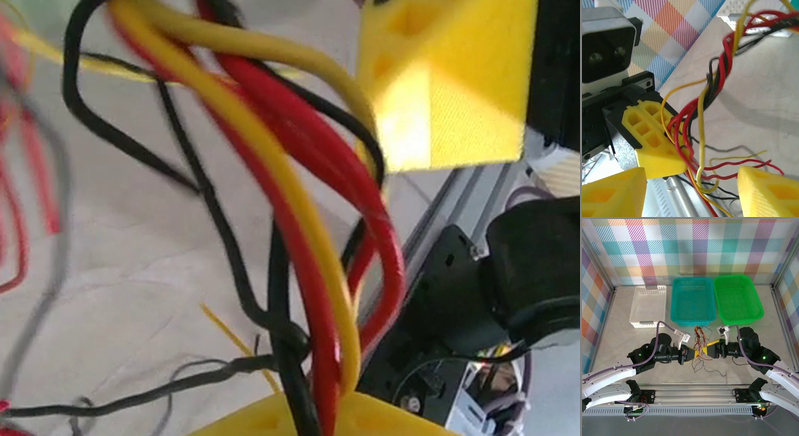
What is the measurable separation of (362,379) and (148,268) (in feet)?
0.524

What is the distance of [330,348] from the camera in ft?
0.232

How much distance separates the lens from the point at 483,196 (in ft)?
1.943

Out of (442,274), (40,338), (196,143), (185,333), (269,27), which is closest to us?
(40,338)

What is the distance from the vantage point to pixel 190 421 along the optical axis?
0.310 m

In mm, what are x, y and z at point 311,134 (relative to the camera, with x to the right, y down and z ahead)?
(3, -10, 69)

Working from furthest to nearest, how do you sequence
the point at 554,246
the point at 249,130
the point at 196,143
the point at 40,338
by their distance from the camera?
the point at 196,143, the point at 554,246, the point at 40,338, the point at 249,130

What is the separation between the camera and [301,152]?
72 millimetres

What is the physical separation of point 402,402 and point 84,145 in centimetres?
25.8

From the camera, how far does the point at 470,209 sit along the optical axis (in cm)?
56.6

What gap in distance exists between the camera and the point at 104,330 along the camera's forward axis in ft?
0.993

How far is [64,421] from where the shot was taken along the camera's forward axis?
274mm

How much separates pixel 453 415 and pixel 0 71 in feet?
1.218

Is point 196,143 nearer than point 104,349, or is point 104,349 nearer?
point 104,349

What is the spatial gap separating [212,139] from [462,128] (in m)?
0.290

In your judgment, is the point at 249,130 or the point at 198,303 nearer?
the point at 249,130

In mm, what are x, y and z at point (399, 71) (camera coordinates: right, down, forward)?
(21, -28, 109)

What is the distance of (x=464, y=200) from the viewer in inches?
22.32

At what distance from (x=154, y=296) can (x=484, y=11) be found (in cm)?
25.4

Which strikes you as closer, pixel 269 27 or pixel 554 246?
pixel 554 246

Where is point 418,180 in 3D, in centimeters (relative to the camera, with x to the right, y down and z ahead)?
(11.8, -3.4, 53.4)

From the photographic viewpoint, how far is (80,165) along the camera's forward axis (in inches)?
13.18

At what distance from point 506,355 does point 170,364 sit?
0.740ft
